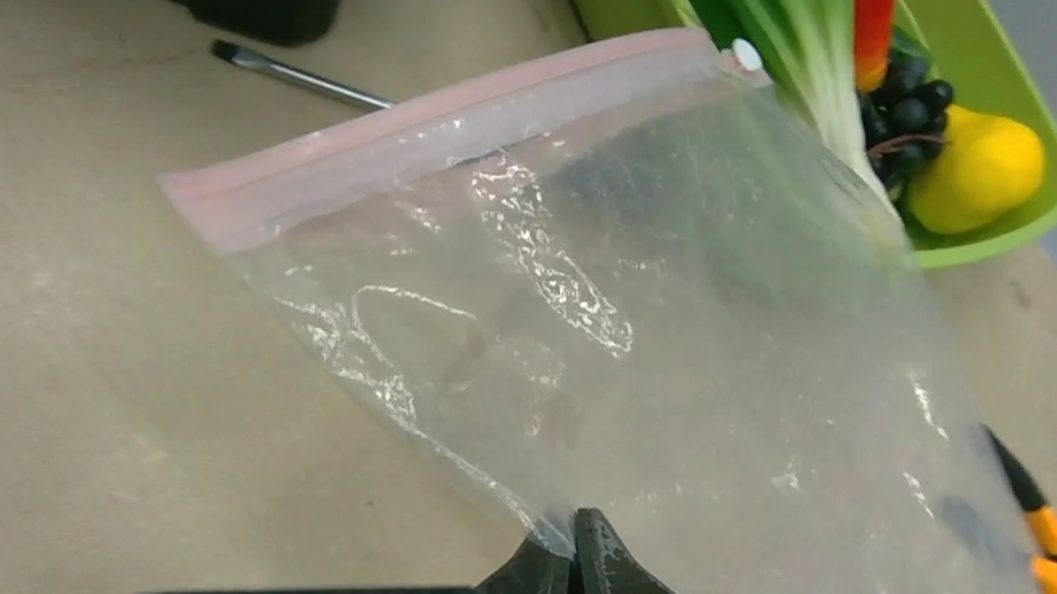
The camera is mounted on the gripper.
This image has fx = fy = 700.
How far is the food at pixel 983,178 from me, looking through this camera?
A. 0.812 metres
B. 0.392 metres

B

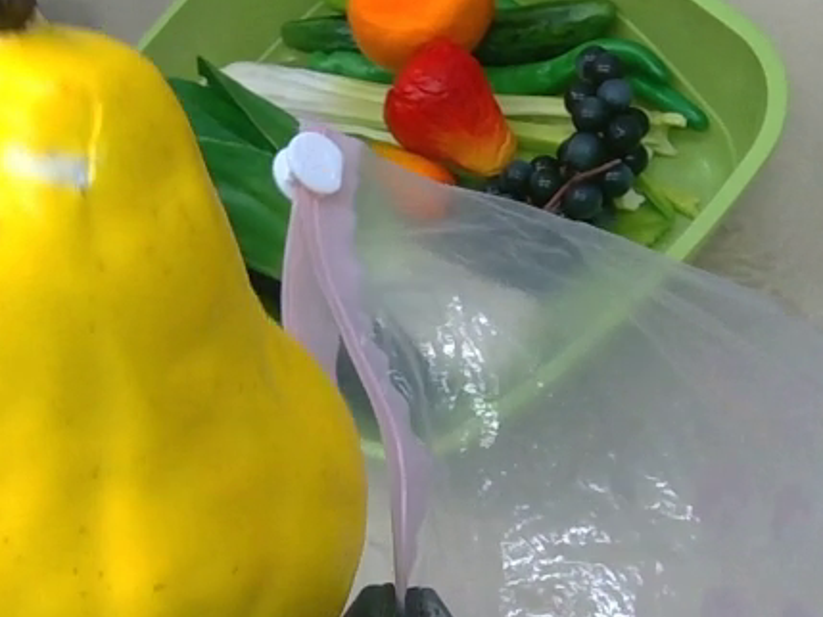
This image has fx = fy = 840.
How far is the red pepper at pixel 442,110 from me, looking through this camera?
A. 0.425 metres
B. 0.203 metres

A

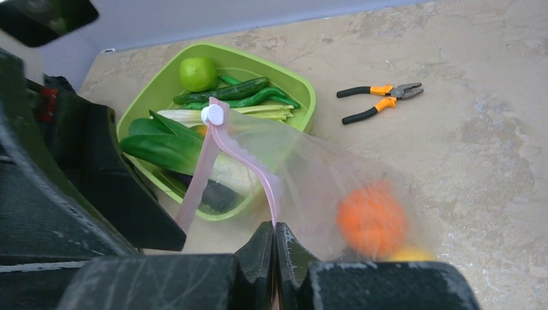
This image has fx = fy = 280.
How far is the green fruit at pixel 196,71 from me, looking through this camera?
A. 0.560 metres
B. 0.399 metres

A

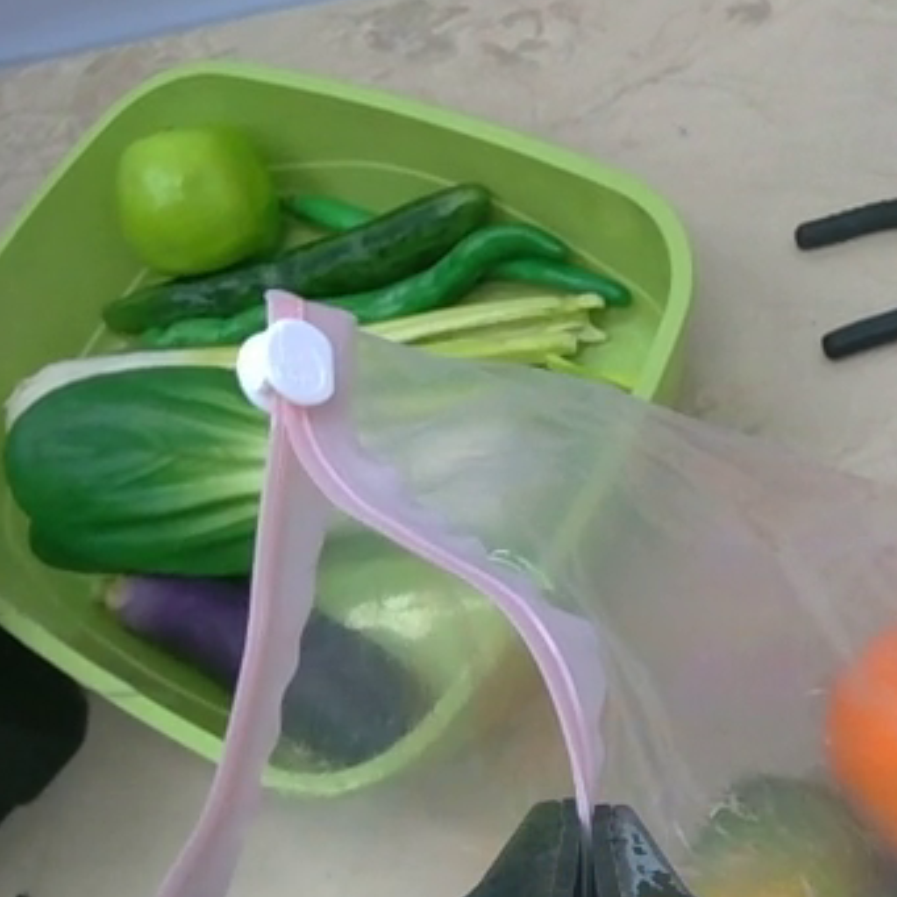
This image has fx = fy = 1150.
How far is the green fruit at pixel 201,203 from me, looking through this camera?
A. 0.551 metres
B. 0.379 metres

A

